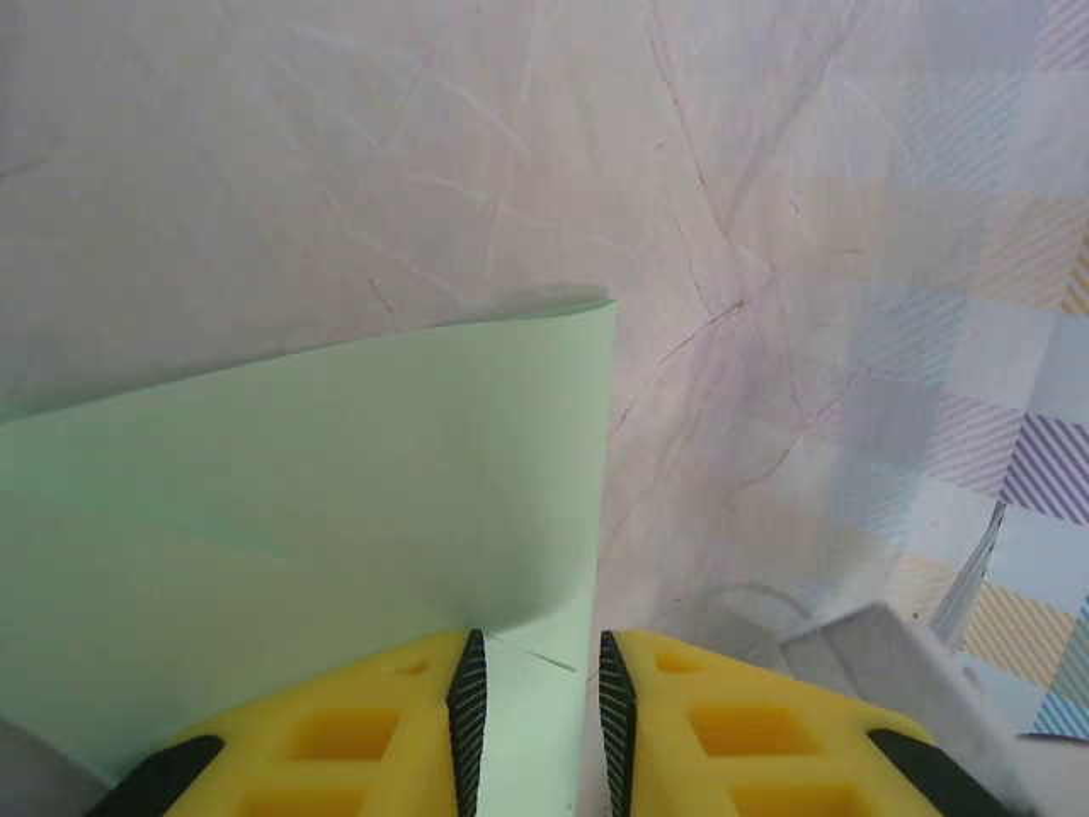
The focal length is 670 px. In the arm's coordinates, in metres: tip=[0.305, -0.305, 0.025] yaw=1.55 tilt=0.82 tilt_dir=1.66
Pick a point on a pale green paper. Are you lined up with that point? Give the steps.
Pale green paper: at (222, 537)
Where the gripper would land, going straight down: (501, 638)
Gap right in the picture ≈ -0.035 m
Gap up in the picture ≈ 0.032 m
Picture right, in the arm's axes = (cos(yaw), sin(yaw)) = (cos(1.55), sin(1.55)) = (0.021, 1.000)
Picture up, in the arm's axes = (-sin(yaw), cos(yaw)) = (-1.000, 0.021)
Move = gap right × picture right + gap up × picture up = -0.035 × (0.021, 1.000) + 0.032 × (-1.000, 0.021) = (-0.033, -0.034) m
Target = tip + move = (0.305, -0.305) + (-0.033, -0.034) = (0.272, -0.339) m
Distance to move = √((-0.033)² + (-0.034)²) = 0.047 m
Lined up (within 0.02 m)? 0.047 ≥ 0.02, so no
